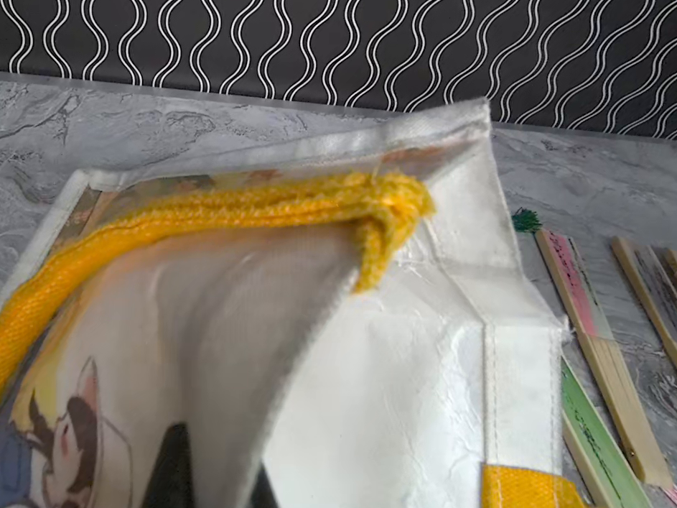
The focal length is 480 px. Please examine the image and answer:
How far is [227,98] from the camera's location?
0.522 meters

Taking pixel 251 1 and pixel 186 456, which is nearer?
pixel 186 456

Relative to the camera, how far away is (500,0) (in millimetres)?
551

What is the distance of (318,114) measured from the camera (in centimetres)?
54.0

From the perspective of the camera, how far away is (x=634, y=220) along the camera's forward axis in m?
0.624

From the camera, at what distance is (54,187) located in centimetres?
37.5

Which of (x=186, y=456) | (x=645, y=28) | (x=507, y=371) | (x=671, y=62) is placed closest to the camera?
(x=186, y=456)

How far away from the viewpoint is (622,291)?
1.812ft

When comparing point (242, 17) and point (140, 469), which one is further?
point (242, 17)

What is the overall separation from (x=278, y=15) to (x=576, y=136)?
0.416 meters

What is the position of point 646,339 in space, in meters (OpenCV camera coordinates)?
(0.260, 0.063, 0.526)

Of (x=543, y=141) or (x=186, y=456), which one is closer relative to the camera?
(x=186, y=456)

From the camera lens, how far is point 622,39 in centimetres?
63.7

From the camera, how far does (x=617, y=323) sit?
0.524 metres

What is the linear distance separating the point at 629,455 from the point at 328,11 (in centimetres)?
43.6

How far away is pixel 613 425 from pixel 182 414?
0.440 m

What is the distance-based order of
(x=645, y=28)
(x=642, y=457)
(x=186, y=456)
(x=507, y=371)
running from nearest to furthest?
(x=186, y=456)
(x=507, y=371)
(x=642, y=457)
(x=645, y=28)

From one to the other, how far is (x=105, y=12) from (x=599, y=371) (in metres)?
0.541

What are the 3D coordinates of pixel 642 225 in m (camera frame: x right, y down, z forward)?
(0.316, -0.037, 0.624)

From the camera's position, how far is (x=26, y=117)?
0.400 meters

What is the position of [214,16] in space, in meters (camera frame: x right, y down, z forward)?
(-0.129, -0.235, 0.469)

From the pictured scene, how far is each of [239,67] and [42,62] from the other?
22.2cm
